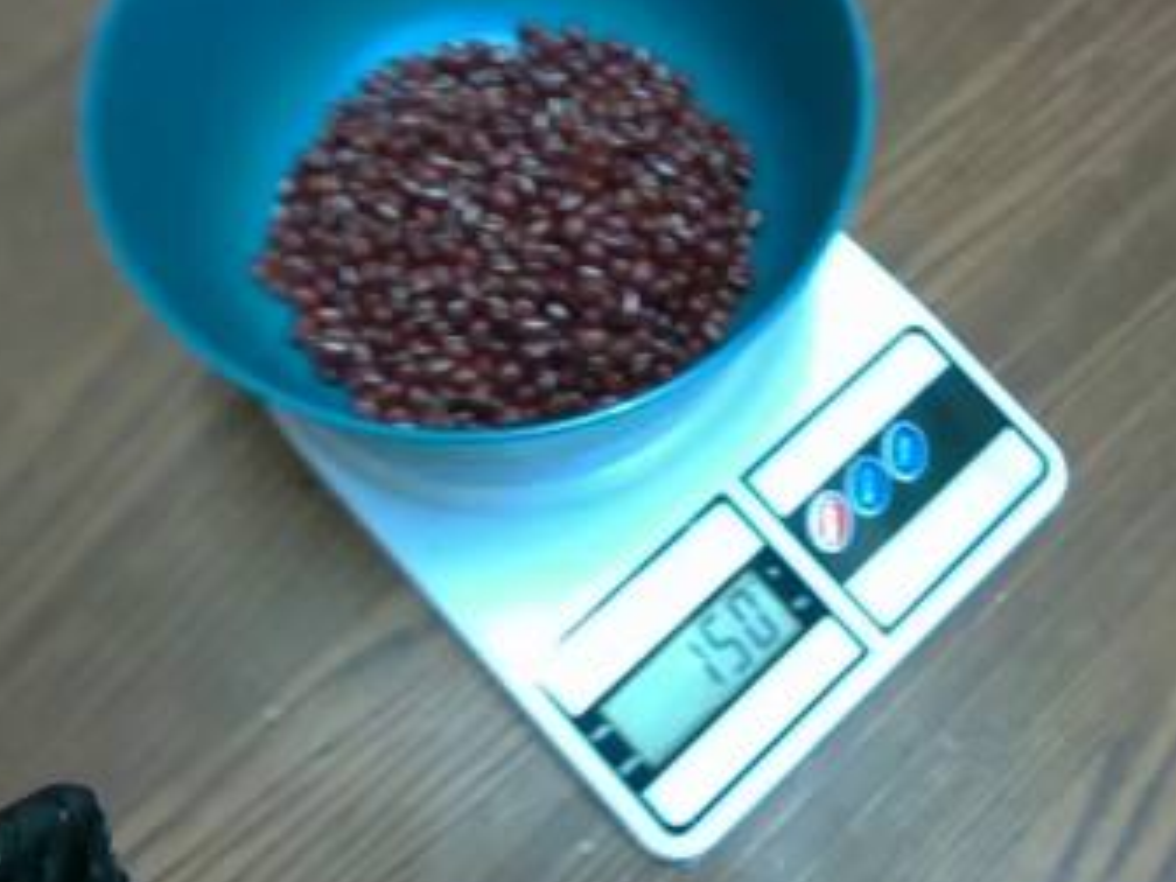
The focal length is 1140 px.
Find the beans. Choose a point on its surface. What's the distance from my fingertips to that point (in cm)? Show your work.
Where the fingertips would meet: at (665, 854), depth ≈ 9.5 cm
Beans: at (516, 218), depth ≈ 27.8 cm
Ahead = object depth − fingertip depth = 27.8 − 9.5 = 18.3 cm
Right of the fingertips ≈ -3.8 cm
Down from the fingertips ≈ -9.1 cm
Total distance = √(ahead² + right² + down²) = √(18.3² + (-3.8)² + (-9.1)²) = 20.8 cm
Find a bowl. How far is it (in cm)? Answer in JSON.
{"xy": [253, 29], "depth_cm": 28.0}
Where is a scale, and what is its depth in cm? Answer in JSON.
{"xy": [957, 467], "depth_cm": 30.7}
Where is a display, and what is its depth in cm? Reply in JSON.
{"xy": [736, 642], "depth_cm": 29.0}
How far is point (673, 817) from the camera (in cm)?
27.7
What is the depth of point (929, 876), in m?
0.288
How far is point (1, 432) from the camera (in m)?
0.320
